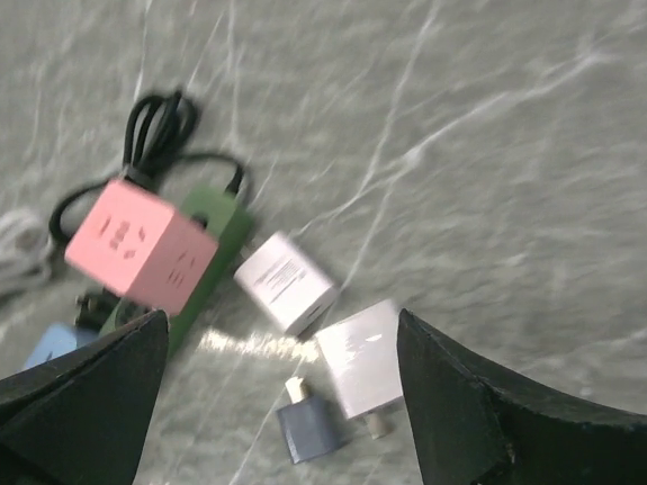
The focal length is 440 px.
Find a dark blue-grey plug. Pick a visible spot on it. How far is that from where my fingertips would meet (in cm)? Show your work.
Where the fingertips would meet: pixel (279, 322), depth ≈ 14.9 cm
Dark blue-grey plug: pixel (311, 433), depth ≈ 26.0 cm
Forward = object depth − fingertip depth = 26.0 − 14.9 = 11.1 cm
Right of the fingertips ≈ 1.5 cm
Down from the fingertips ≈ 7.9 cm
Distance = √(forward² + right² + down²) = √(11.1² + 1.5² + 7.9²) = 13.7 cm
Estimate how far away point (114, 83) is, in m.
0.448
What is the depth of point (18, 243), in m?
0.364
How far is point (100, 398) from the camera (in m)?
0.100
